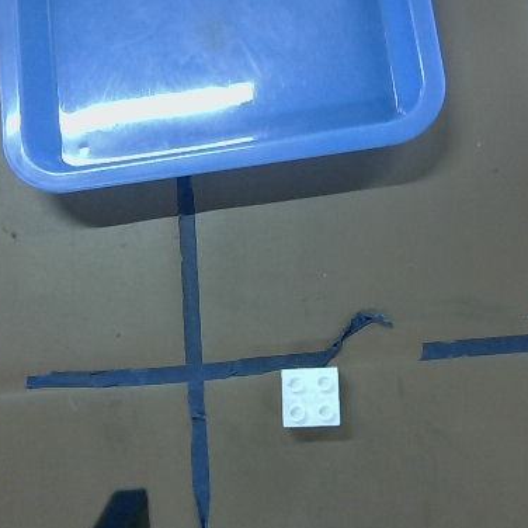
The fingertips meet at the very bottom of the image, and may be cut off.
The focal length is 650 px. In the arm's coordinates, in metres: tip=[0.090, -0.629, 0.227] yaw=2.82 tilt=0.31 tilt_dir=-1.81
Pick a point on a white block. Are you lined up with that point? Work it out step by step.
White block: at (311, 391)
Spot straight below the gripper: (330, 444)
Offset right in the picture ≈ -0.010 m
Offset up in the picture ≈ 0.030 m
Picture right, in the arm's axes = (cos(yaw), sin(yaw)) = (cos(2.82), sin(2.82)) = (-0.949, 0.316)
Picture up, in the arm's axes = (-sin(yaw), cos(yaw)) = (-0.316, -0.949)
Move = offset right × picture right + offset up × picture up = -0.010 × (-0.949, 0.316) + 0.030 × (-0.316, -0.949) = (0.000, -0.032) m
Target = tip + move = (0.090, -0.629) + (0.000, -0.032) = (0.090, -0.661) m
Length of the move = √(0.000² + (-0.032)²) = 0.032 m
Lined up (within 0.02 m)? 0.032 ≥ 0.02, so no
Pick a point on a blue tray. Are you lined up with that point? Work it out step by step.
Blue tray: at (163, 54)
Spot straight below the gripper: (330, 444)
Offset right in the picture ≈ -0.100 m
Offset up in the picture ≈ 0.248 m
Picture right, in the arm's axes = (cos(yaw), sin(yaw)) = (cos(2.82), sin(2.82)) = (-0.949, 0.316)
Picture up, in the arm's axes = (-sin(yaw), cos(yaw)) = (-0.316, -0.949)
Move = offset right × picture right + offset up × picture up = -0.100 × (-0.949, 0.316) + 0.248 × (-0.316, -0.949) = (0.017, -0.267) m
Target = tip + move = (0.090, -0.629) + (0.017, -0.267) = (0.107, -0.896) m
Length of the move = √(0.017² + (-0.267)²) = 0.268 m
Lined up (within 0.02 m)? 0.268 ≥ 0.02, so no
